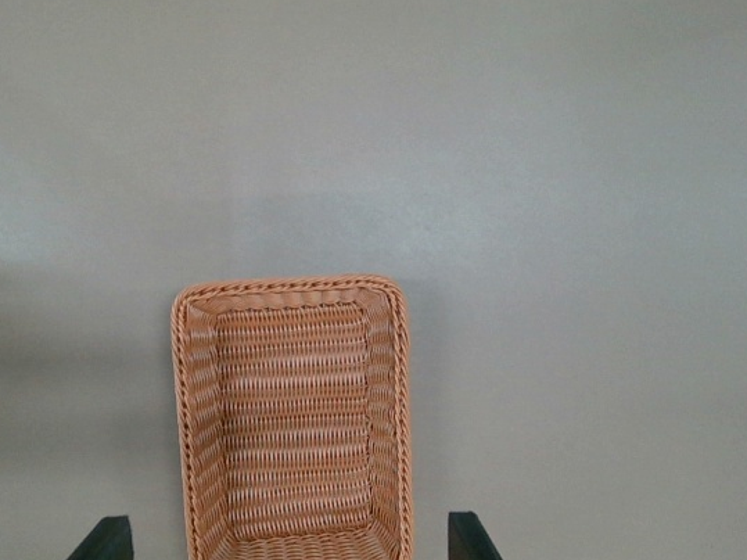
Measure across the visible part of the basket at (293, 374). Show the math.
Physical span ~ 24.3 cm
Opposite edges: (180, 440), (408, 428)
Span in the image = sqrt((408 - 180)**2 + (440 - 428)**2) = 228 px
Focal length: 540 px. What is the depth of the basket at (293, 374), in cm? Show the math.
Distance from the camera = focal length * physical span / span in the image = 540 * 24.3 / 228 = 57.6 cm
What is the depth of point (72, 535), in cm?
63.7
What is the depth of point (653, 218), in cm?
61.3
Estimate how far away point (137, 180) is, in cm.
60.0
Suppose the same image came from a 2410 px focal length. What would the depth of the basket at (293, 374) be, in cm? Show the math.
Distance from the camera = focal length * physical span / span in the image = 2410 * 24.3 / 228 = 256.9 cm
